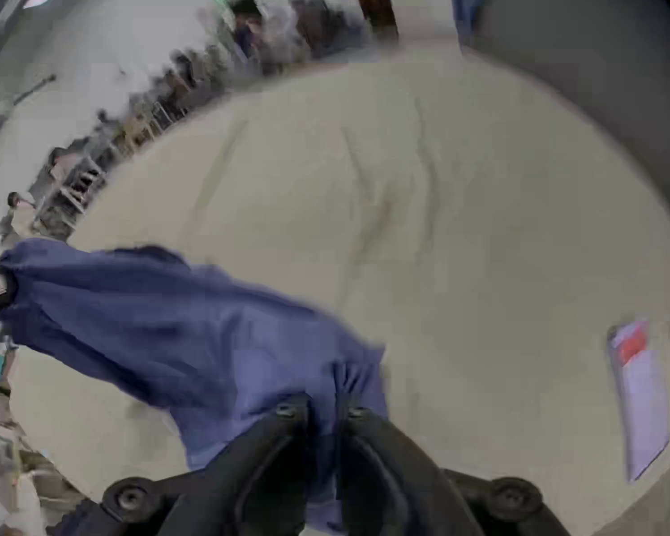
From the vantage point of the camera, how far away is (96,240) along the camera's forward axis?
0.579 meters

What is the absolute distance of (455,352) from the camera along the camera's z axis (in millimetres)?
206

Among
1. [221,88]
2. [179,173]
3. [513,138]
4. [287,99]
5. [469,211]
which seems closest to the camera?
[469,211]

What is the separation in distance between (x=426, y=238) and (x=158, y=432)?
1.286 feet

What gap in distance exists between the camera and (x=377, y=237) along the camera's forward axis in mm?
295

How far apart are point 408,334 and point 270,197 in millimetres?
297

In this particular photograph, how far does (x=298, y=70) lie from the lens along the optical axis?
2.921 metres

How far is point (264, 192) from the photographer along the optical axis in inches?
15.94

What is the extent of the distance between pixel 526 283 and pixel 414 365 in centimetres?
15.0

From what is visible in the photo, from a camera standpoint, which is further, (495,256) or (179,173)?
(179,173)

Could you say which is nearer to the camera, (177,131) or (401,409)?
(401,409)

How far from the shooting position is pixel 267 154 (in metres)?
0.487

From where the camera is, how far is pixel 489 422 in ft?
0.537

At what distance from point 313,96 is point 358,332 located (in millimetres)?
713

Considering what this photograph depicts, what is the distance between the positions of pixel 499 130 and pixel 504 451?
50.0cm

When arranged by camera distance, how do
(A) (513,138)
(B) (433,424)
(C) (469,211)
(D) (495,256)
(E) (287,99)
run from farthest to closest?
(E) (287,99)
(A) (513,138)
(C) (469,211)
(D) (495,256)
(B) (433,424)

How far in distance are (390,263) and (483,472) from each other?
224mm

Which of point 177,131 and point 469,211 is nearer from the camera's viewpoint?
point 469,211

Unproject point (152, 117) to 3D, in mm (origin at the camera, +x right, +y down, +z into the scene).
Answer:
(-3522, -3108, 3644)

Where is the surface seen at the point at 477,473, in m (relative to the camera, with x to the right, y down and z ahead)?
(0.121, 0.163, 0.140)

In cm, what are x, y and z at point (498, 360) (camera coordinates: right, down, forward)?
(15.0, 8.0, 19.1)

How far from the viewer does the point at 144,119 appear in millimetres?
3533

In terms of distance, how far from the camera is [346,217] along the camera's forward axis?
0.325m
